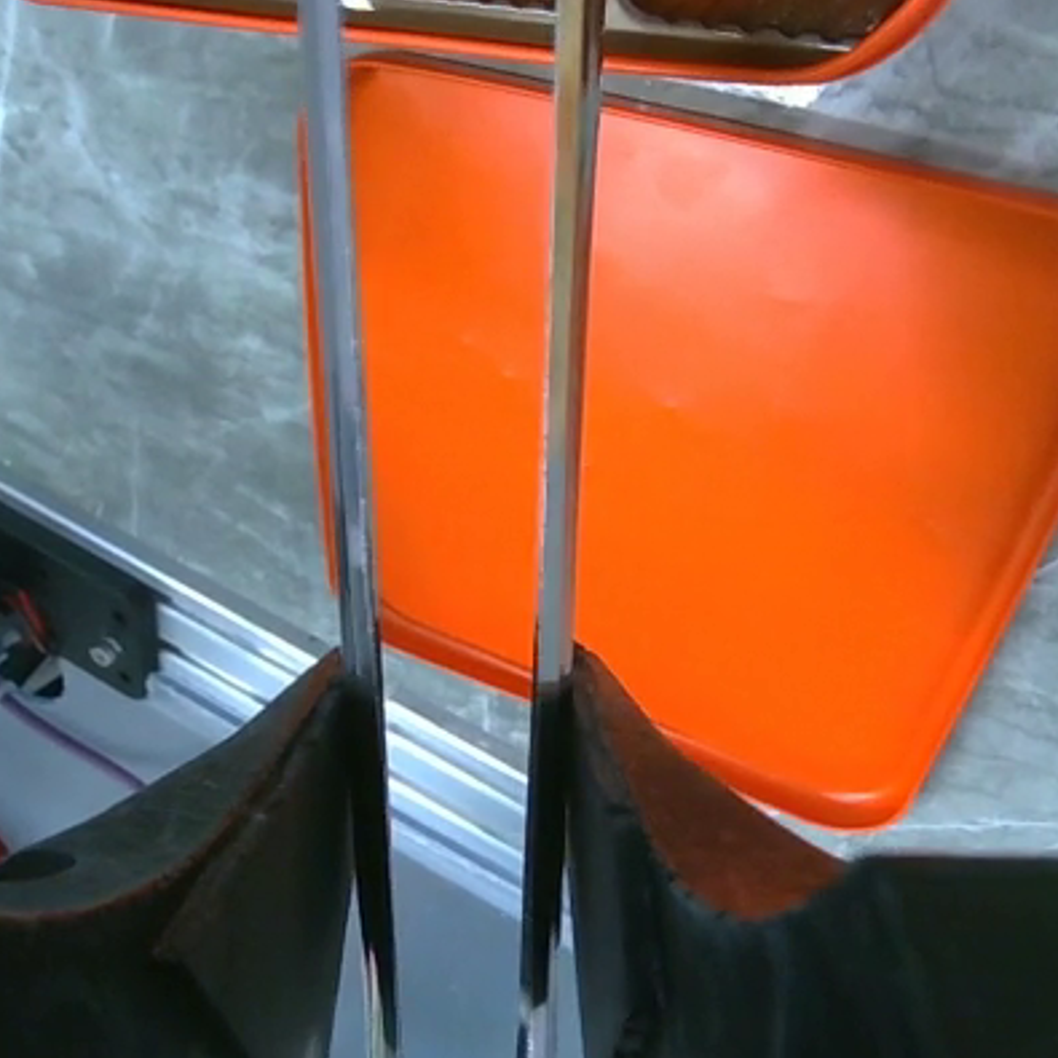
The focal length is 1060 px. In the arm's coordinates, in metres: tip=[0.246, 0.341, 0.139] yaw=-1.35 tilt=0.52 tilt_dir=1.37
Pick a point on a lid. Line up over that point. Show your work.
Lid: at (863, 360)
Where the gripper would land: (736, 319)
Error right in the image ≈ 0.029 m
Error up in the image ≈ -0.002 m
Image right, in the arm's axes = (cos(yaw), sin(yaw)) = (cos(-1.35), sin(-1.35)) = (0.219, -0.976)
Image up, in the arm's axes = (-sin(yaw), cos(yaw)) = (0.976, 0.219)
Move = error right * image right + error up * image up = 0.029 * (0.219, -0.976) + (-0.002) * (0.976, 0.219) = (0.004, -0.029) m
New position = tip + move = (0.246, 0.341) + (0.004, -0.029) = (0.250, 0.312) m
Length of the move = sqrt(0.004^2 + (-0.029)^2) = 0.029 m
Lined up already (within 0.02 m)? 0.029 >= 0.02, so no
